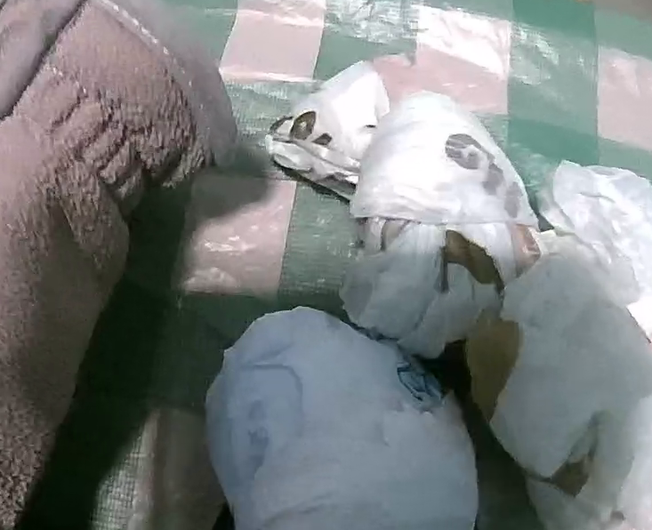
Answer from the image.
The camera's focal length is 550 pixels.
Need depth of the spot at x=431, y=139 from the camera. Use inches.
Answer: about 4.4 inches
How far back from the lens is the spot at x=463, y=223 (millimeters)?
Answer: about 106 millimeters
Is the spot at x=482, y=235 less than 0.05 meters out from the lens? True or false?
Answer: false
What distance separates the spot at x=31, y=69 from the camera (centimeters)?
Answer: about 9.2 centimeters
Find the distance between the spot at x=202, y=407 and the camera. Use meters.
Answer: about 0.130 meters
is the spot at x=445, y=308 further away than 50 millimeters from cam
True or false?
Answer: true
